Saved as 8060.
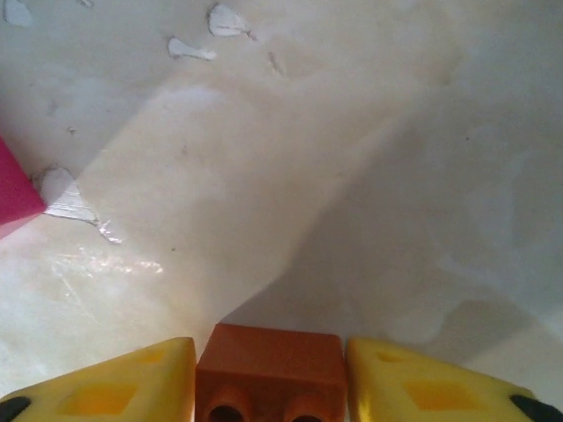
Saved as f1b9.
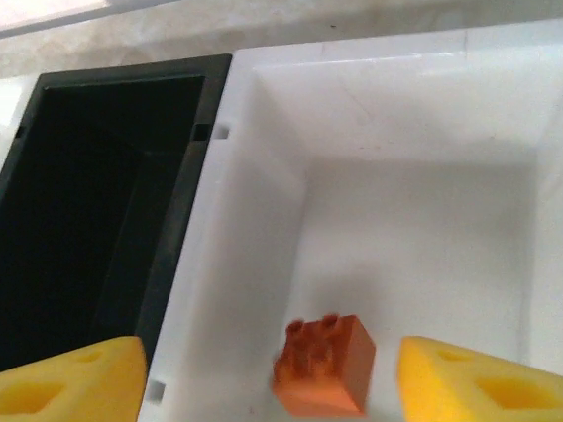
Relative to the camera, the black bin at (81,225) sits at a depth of 8.6 inches.
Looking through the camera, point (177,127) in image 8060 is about 3.3 inches away.
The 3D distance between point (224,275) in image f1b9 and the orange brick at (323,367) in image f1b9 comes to 1.8 inches.
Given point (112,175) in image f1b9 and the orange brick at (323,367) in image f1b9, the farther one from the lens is point (112,175) in image f1b9.
